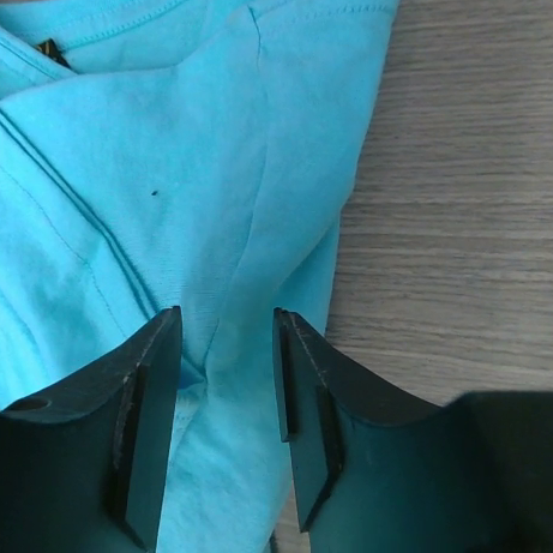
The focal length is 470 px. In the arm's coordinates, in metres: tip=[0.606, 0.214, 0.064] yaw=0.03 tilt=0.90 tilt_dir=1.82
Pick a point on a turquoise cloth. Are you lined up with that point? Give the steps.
Turquoise cloth: pixel (174, 169)
Where the gripper would land if it went straight down: (229, 320)
Error right in the picture ≈ -0.022 m
Error up in the picture ≈ 0.050 m
Picture right, in the arm's axes = (cos(yaw), sin(yaw)) = (cos(0.03), sin(0.03)) = (1.000, 0.030)
Picture up, in the arm's axes = (-sin(yaw), cos(yaw)) = (-0.030, 1.000)
Move = error right × picture right + error up × picture up = -0.022 × (1.000, 0.030) + 0.050 × (-0.030, 1.000) = (-0.024, 0.049) m
Target = tip + move = (0.606, 0.214) + (-0.024, 0.049) = (0.582, 0.263) m
Length of the move = √((-0.024)² + 0.049²) = 0.055 m
Lined up (within 0.02 m)? 0.055 ≥ 0.02, so no
